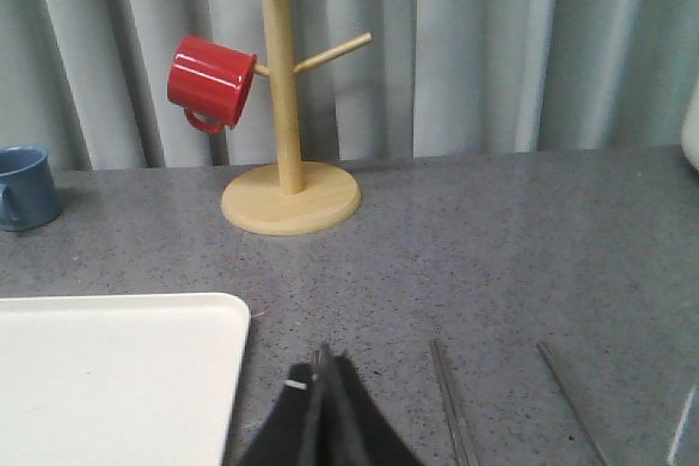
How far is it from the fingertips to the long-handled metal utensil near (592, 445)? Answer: 30.0 centimetres away.
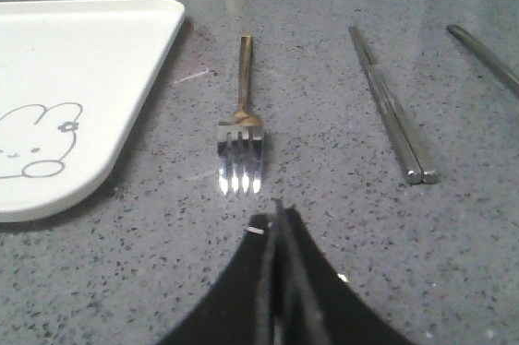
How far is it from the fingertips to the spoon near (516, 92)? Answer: 22.0 centimetres away.
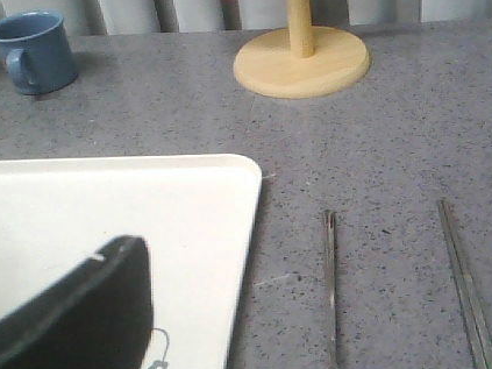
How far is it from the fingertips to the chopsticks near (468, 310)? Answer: 26.4 centimetres away.
